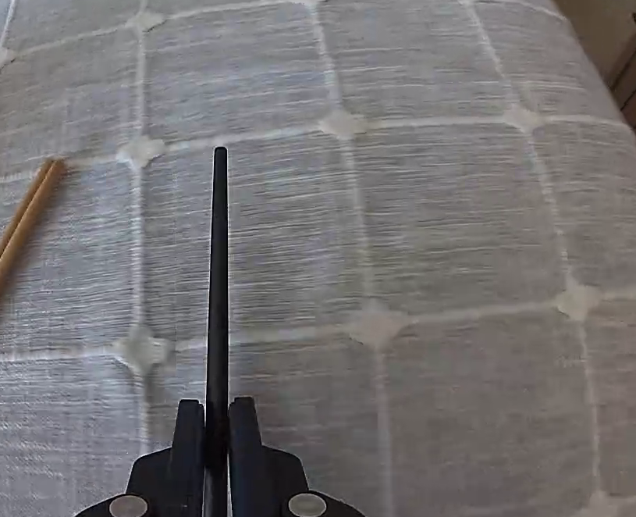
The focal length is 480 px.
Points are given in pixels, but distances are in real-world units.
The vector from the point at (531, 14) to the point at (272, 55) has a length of 12.7 cm.
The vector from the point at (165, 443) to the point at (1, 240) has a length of 9.3 cm.
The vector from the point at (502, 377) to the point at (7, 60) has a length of 23.7 cm.
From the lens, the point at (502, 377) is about 13.9 cm away.
